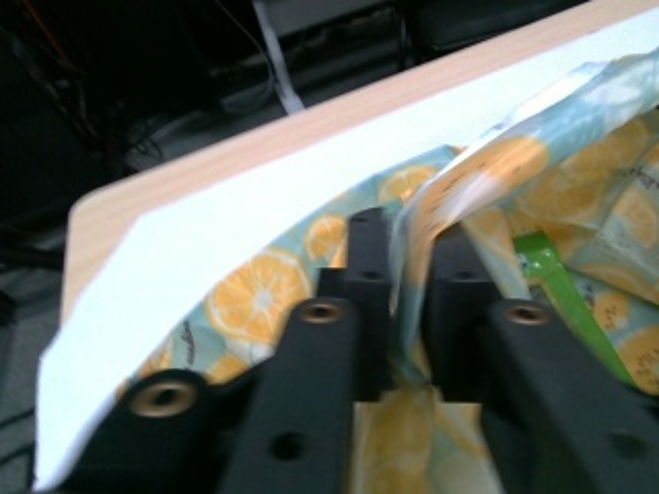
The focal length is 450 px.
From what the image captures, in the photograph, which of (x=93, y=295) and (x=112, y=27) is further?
(x=112, y=27)

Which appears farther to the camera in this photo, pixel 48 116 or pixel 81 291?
pixel 48 116

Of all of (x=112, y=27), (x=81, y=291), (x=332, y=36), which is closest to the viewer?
(x=81, y=291)

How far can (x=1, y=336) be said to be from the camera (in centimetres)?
122.2

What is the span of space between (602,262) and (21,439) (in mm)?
1179

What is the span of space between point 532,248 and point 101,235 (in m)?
0.34

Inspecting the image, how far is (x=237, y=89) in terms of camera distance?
1.85 meters

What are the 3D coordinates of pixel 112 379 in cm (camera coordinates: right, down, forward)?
(-12.5, 7.7, 27.1)

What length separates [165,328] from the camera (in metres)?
0.29

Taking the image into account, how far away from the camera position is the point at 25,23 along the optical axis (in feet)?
5.03

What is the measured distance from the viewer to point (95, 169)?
1.44 metres

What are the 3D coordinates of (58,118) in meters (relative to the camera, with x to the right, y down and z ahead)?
(-0.755, -0.361, 1.322)

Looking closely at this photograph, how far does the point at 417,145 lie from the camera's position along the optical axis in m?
0.35

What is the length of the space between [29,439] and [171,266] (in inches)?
36.71

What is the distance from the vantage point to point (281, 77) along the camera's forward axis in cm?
165.6

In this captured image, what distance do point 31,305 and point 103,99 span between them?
88.3 centimetres

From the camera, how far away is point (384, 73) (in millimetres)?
1755
